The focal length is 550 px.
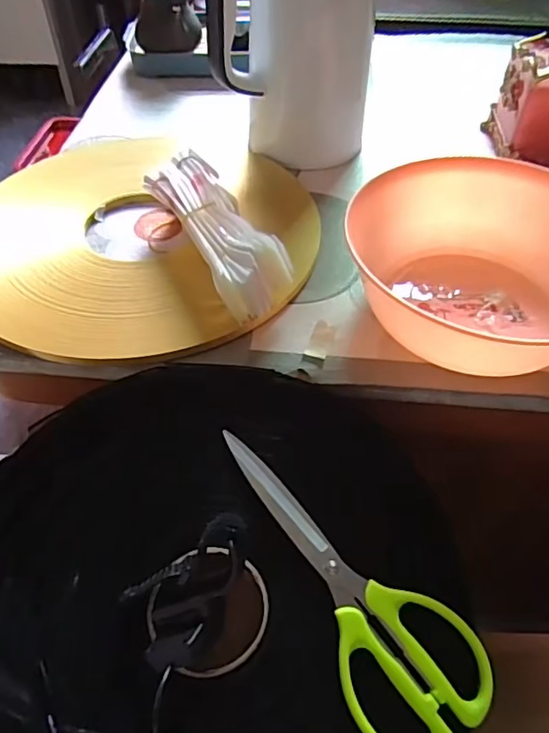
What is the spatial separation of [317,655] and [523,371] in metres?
0.275

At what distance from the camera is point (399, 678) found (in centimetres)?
36.0

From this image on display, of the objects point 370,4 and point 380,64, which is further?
point 380,64

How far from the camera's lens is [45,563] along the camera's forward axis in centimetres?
38.4

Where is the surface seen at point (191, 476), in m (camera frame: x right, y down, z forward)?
(-0.063, 0.083, 0.415)

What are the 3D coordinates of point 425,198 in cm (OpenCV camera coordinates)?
(15.3, -17.0, 56.3)

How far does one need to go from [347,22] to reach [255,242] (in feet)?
1.025

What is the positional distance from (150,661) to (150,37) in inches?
34.13

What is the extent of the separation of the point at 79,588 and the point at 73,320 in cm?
23.6

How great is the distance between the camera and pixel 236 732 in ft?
1.130

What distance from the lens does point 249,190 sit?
2.085 ft

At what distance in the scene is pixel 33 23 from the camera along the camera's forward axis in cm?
186.0

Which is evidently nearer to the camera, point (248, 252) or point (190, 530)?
point (190, 530)

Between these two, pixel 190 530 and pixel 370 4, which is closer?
pixel 190 530

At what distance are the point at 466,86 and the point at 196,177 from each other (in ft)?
1.725

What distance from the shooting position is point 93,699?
0.345m

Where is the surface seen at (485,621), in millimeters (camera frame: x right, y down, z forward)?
(264, 319, 689)

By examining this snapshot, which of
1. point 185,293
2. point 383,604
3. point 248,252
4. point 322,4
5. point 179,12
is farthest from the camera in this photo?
point 179,12

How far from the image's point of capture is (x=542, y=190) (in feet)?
1.700

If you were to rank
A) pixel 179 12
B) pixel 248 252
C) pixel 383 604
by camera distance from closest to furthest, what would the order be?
1. pixel 383 604
2. pixel 248 252
3. pixel 179 12

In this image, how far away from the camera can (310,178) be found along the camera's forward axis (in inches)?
27.37

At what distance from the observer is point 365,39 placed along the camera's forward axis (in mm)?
627

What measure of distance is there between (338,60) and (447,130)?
0.219 metres
